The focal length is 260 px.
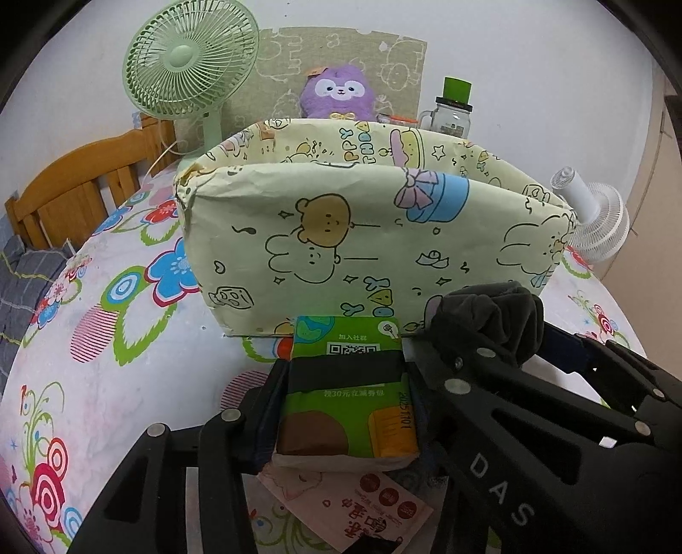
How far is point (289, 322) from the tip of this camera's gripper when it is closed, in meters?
0.035

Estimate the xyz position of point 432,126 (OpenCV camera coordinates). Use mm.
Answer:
(166, -322, 396)

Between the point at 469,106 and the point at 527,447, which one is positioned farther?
the point at 469,106

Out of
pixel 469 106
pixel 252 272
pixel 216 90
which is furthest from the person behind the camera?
pixel 469 106

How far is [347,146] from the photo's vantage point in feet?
0.644

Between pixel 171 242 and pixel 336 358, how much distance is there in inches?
8.35

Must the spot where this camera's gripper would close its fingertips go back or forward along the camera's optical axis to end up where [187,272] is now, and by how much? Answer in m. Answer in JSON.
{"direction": "forward", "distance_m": 0.054}

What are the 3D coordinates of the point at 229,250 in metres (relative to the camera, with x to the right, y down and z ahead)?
(-0.044, -0.018, 0.094)

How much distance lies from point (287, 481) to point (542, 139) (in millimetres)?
892

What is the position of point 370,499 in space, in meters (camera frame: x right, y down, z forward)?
(0.011, 0.084, 0.085)

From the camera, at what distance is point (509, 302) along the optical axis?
9.8cm

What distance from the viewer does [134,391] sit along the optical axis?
11.2cm

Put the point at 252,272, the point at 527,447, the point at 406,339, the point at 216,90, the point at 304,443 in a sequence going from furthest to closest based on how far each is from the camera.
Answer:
1. the point at 216,90
2. the point at 406,339
3. the point at 252,272
4. the point at 304,443
5. the point at 527,447

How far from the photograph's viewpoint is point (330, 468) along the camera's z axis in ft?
0.289

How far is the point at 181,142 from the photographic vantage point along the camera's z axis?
0.443 m

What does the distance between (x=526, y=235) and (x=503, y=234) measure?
14mm

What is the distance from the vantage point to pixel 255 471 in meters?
0.062

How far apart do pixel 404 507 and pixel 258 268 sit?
119 mm

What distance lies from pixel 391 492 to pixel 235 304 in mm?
111

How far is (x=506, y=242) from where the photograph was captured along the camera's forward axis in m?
0.101

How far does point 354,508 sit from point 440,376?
8.5 centimetres

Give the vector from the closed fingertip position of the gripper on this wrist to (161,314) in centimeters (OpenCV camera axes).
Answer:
(-13.0, -2.3, 2.4)

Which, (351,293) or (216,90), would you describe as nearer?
(351,293)

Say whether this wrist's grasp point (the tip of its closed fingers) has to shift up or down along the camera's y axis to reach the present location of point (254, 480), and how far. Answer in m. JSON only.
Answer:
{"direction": "down", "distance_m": 0.048}

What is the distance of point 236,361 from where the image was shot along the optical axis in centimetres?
13.7

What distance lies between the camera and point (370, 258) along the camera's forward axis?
0.105 m

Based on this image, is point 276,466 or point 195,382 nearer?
point 276,466
